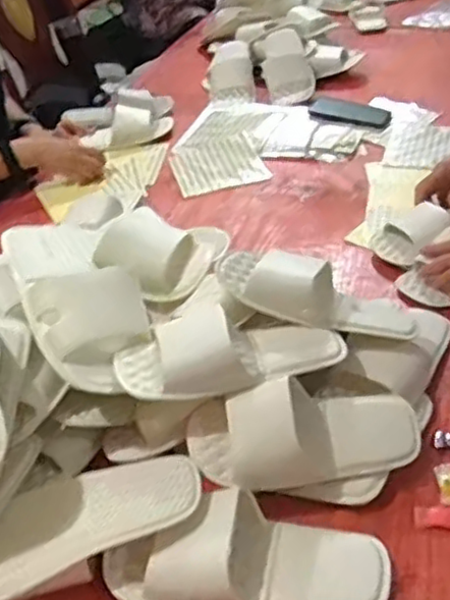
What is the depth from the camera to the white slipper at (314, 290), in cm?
76.0
